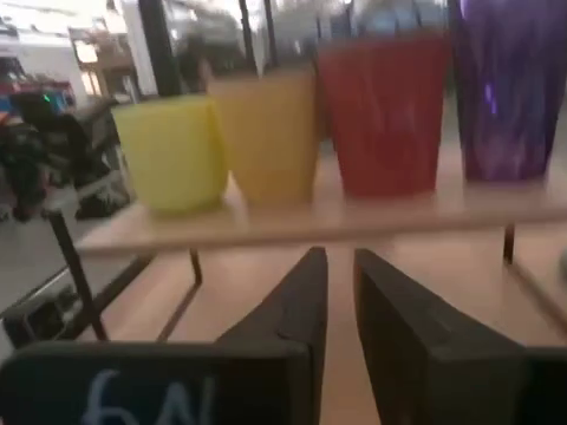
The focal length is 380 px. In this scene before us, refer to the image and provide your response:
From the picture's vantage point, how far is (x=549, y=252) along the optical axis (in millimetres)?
457

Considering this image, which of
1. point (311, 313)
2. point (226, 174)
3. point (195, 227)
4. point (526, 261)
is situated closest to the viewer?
point (311, 313)

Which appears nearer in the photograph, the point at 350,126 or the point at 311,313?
the point at 311,313

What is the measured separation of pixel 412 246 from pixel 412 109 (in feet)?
0.99

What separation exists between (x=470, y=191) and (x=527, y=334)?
157 millimetres

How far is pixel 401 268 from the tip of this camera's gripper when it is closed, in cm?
39.3

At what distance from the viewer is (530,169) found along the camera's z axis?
11.14 inches

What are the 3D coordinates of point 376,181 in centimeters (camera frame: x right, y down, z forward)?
(7.0, -2.4, 28.8)

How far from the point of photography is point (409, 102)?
0.862ft

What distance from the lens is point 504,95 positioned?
26.5cm

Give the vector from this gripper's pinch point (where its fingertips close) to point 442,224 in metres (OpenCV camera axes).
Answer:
(0.090, -0.011, 0.142)

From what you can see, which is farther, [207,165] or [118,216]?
[118,216]

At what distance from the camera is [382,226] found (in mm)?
255

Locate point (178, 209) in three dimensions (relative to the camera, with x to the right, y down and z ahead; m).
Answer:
(-0.087, -0.003, 0.327)

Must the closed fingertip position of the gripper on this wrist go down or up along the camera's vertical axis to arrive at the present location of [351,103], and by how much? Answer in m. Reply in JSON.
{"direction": "up", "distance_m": 0.096}

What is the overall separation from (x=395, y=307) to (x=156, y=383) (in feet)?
0.17

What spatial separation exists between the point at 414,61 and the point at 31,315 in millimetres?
429

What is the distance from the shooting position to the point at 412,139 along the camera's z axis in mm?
275

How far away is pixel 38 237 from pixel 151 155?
3366 mm

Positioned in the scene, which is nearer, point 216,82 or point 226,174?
point 216,82

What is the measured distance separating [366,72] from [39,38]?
4384 mm

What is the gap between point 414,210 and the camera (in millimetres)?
265

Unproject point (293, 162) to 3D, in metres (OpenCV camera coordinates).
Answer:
(0.008, -0.040, 0.305)

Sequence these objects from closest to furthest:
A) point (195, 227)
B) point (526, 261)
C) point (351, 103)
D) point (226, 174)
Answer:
point (351, 103), point (195, 227), point (226, 174), point (526, 261)

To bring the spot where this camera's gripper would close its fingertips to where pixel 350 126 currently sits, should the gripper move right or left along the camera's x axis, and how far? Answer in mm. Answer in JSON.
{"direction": "right", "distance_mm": 34}

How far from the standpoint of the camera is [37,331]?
40.4cm

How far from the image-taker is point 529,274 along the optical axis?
421 millimetres
